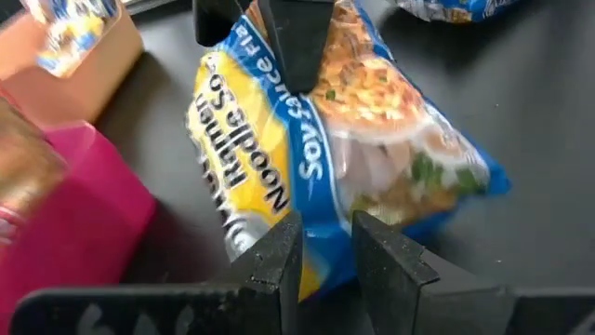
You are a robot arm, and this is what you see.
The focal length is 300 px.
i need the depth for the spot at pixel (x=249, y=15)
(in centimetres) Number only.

12.1

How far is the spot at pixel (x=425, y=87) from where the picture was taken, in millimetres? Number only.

200

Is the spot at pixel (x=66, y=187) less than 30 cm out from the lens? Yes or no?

Yes.

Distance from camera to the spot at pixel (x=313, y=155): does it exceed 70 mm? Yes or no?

Yes.

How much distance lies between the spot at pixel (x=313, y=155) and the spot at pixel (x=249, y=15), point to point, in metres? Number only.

0.065

